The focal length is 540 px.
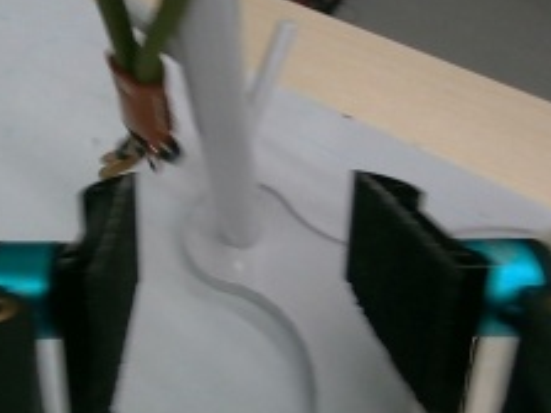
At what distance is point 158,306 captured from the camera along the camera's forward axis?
26.6 centimetres

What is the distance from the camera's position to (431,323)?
3.25 inches

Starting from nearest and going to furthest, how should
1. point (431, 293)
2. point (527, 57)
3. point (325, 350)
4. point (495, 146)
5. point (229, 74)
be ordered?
point (431, 293) < point (229, 74) < point (325, 350) < point (495, 146) < point (527, 57)

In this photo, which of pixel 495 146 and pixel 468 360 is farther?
pixel 495 146

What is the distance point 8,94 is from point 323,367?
10.16 inches

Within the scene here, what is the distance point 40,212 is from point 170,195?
0.076 m

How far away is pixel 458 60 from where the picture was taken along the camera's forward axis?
117.1cm

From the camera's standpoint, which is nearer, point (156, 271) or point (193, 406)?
point (193, 406)

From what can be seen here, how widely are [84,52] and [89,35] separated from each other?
0.016 m

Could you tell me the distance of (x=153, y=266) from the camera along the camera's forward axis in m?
0.275

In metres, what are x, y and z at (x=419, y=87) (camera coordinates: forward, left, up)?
(0.346, -0.087, 0.074)

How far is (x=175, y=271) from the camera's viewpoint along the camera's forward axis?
0.274 m

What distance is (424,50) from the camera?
1.185 m

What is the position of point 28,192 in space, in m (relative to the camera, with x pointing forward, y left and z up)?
(0.295, 0.144, 0.008)

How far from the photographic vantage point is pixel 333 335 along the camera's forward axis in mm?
246

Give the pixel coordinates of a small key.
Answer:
(131,158)

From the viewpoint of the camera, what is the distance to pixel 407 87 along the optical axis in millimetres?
346

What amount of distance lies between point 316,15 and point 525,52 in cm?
94.9
